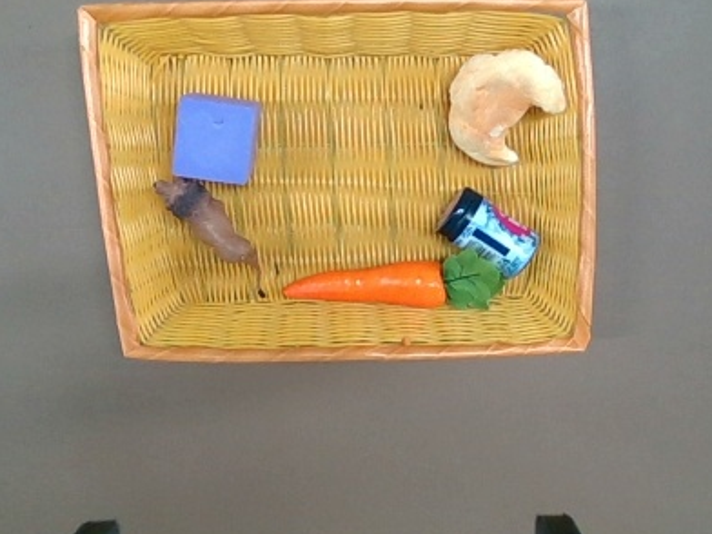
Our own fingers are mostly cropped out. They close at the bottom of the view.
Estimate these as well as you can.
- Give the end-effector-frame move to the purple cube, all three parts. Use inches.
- Left: 4.4 inches, up: 4.3 inches, forward: 15.7 inches.
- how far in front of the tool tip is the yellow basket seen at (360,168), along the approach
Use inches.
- About 16.8 inches.
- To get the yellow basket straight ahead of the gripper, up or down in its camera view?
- Up.
